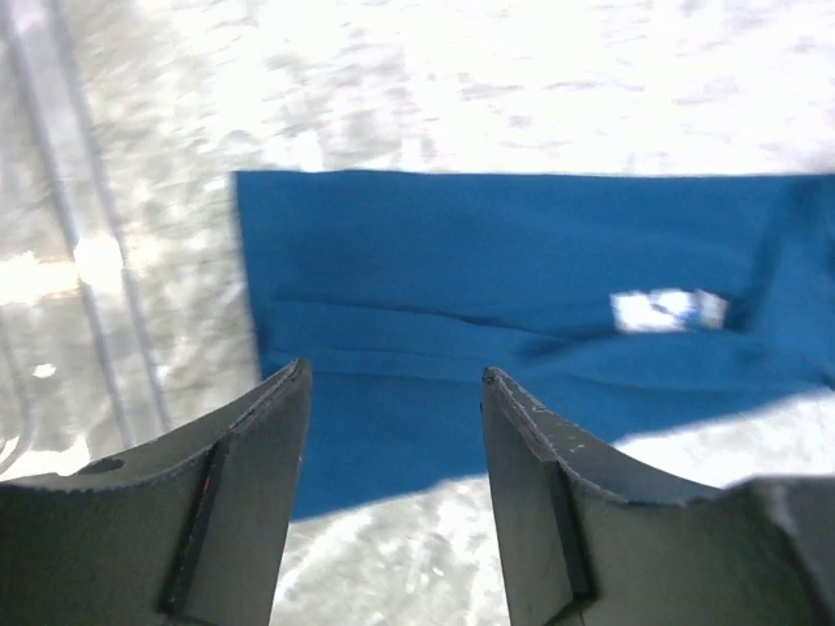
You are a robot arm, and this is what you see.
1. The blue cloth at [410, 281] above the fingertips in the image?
yes
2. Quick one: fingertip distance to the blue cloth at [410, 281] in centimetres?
15.9
